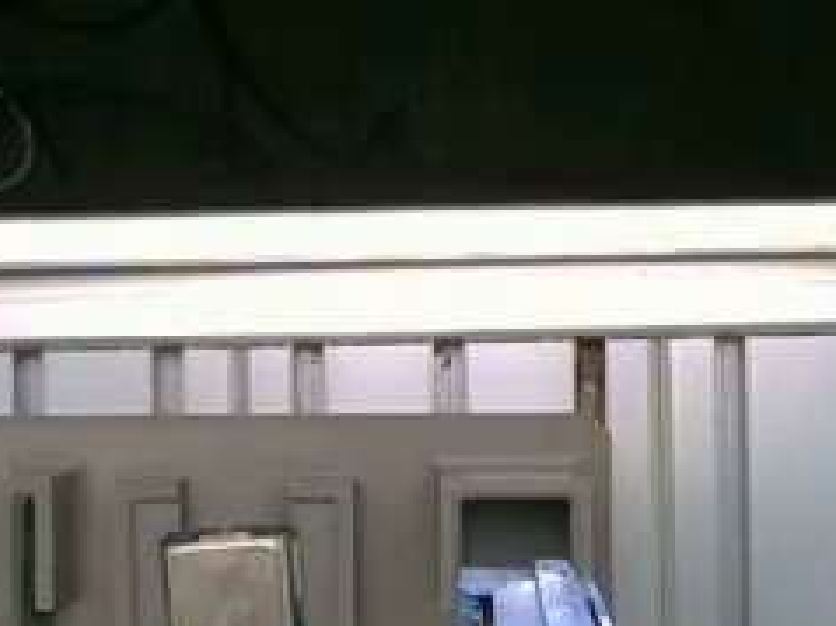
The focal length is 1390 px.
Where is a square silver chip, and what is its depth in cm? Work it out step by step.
Position in the image: (236, 578)
Edges: (170, 598), (299, 591)
Size in pixels = sqrt((299 - 170)^2 + (598 - 591)^2) = 129 px
Actual size ≈ 3.5 cm
Depth = focal length * actual size / size in pixels = 1390 * 3.5 / 129 = 37.7 cm
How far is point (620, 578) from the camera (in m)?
0.39
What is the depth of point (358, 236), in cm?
39.1
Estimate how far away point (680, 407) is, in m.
0.39
